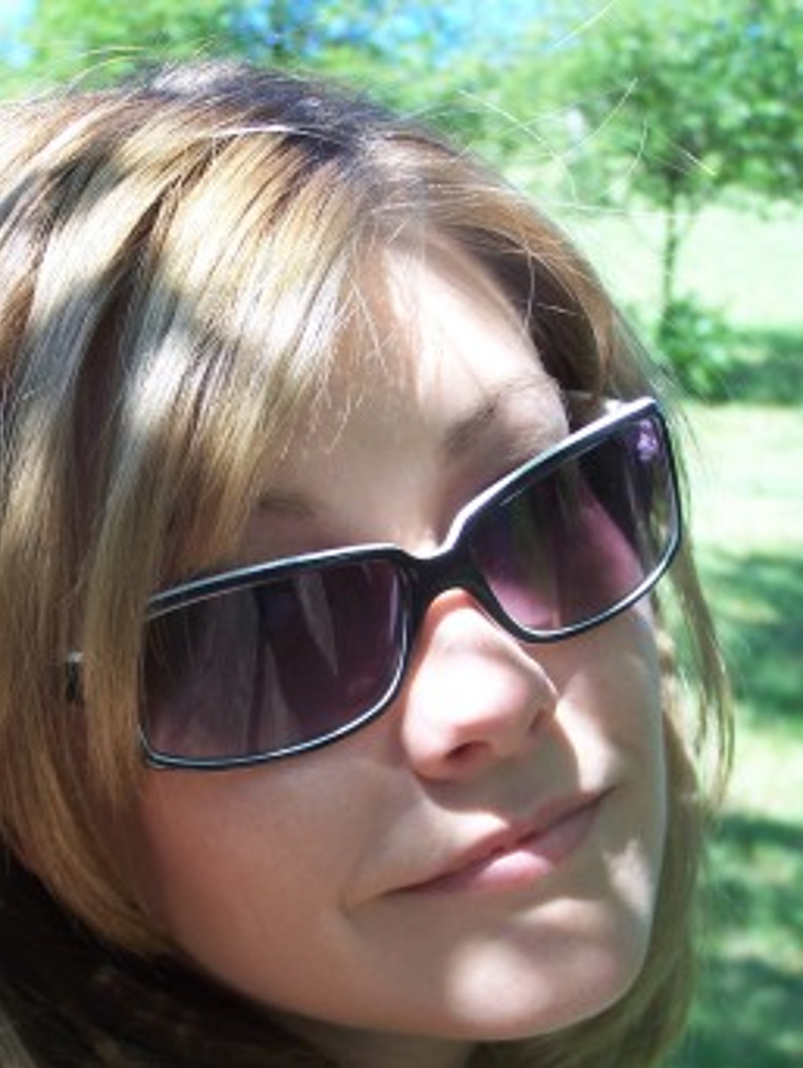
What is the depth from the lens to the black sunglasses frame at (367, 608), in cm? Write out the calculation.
Edge pixels: (140, 712), (681, 485)
Physical size across the view ≈ 13.8 cm
Apparent size = √((681 - 140)² + (712 - 485)²) = 587 px
Focal length ≈ 2720 px
Depth = focal length · physical size / apparent size = 2720 · 13.8 / 587 = 63.9 cm
